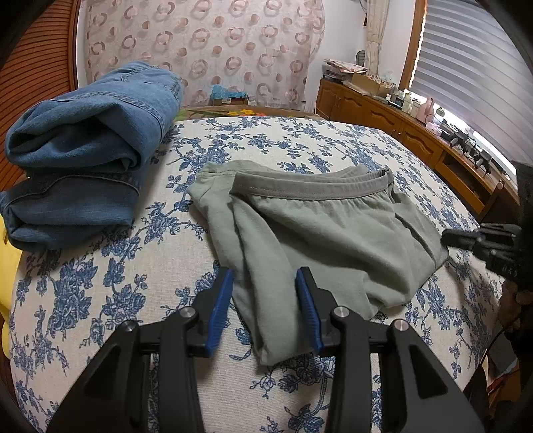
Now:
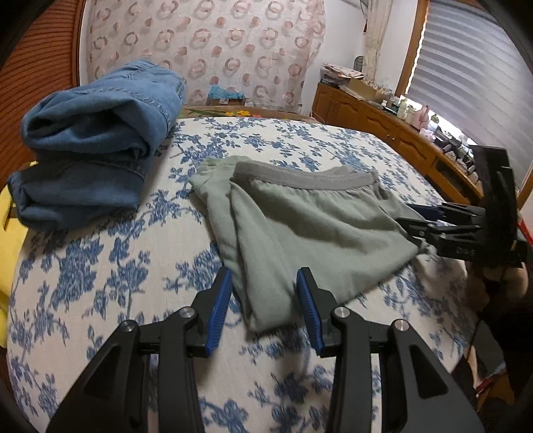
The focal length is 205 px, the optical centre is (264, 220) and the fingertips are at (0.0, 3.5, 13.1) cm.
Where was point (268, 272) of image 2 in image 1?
[277, 296]
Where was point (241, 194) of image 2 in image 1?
[243, 207]
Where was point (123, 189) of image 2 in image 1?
[114, 204]
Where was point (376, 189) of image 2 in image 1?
[390, 192]
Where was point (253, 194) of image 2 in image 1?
[257, 208]
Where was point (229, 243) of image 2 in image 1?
[234, 265]
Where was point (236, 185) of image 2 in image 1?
[237, 199]
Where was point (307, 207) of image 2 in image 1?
[319, 219]
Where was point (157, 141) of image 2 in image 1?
[148, 147]
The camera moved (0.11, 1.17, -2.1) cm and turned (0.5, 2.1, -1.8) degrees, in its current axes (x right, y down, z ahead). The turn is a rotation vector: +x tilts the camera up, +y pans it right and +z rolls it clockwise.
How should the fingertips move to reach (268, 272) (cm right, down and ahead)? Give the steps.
Match in image 1: (277, 296)
Lens distortion: too large to triangulate
Depth: about 12.4 cm
Right of the camera = (x - centre x) * depth / focal length = (268 - 264) * 12.4 / 205 = 0.2 cm
Down from the camera = (y - centre y) * depth / focal length = (272 - 220) * 12.4 / 205 = 3.1 cm
From the fingertips = (right, down, depth) - fingertips = (0.2, 3.1, 12.4) - (0.0, 3.5, 13.1) = (0.2, -0.4, -0.7) cm
Would closing now pinch that exact spot? yes
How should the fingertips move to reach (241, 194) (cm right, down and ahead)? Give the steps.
Match in image 1: (243, 207)
Lens distortion: too large to triangulate
Depth: about 16.2 cm
Right of the camera = (x - centre x) * depth / focal length = (241 - 264) * 16.2 / 205 = -1.8 cm
Down from the camera = (y - centre y) * depth / focal length = (194 - 220) * 16.2 / 205 = -2.1 cm
From the fingertips = (right, down, depth) - fingertips = (-1.8, -2.1, 16.2) - (0.0, 3.5, 13.1) = (-1.8, -5.6, 3.1) cm
Would closing now pinch that exact spot? no
